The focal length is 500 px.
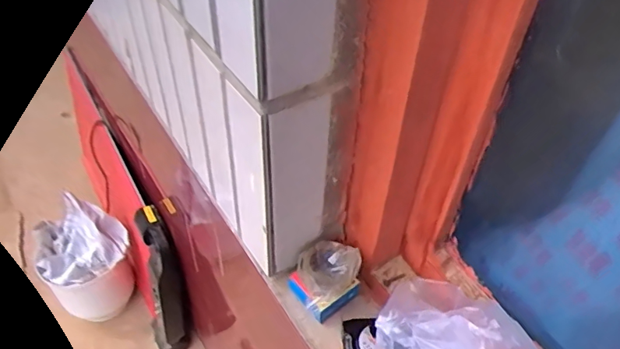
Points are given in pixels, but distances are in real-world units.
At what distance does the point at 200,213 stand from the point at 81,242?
1.305 ft

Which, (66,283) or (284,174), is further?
(66,283)

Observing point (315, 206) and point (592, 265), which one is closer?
point (592, 265)

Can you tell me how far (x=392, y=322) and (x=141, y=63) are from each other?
23.02 inches

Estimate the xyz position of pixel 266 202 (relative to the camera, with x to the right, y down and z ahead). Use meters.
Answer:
(-0.041, 0.027, 0.477)

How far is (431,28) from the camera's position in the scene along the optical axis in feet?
1.131

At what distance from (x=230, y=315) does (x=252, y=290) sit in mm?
318

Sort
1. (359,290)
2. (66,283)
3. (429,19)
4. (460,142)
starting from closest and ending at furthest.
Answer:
(429,19) < (460,142) < (359,290) < (66,283)

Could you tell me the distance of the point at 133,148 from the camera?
1509 millimetres

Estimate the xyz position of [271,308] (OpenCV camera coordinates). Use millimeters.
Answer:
(-150, 521, 1945)

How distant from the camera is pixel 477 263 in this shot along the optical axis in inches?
20.68

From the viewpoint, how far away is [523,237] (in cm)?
48.8

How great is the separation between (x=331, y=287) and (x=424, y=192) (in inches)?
5.29

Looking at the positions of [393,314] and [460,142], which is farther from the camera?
[393,314]

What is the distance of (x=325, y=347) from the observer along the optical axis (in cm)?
54.0

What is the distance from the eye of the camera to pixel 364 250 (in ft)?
1.855

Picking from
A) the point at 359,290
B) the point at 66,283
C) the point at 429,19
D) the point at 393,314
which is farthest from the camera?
the point at 66,283

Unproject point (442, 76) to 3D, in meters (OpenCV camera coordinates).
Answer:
(0.104, -0.077, 0.393)

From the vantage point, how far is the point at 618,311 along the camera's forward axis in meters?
0.423

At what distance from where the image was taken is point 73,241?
1678 mm

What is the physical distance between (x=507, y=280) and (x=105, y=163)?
5.098ft

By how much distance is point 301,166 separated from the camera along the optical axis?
0.456 metres

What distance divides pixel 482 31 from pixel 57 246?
1663mm
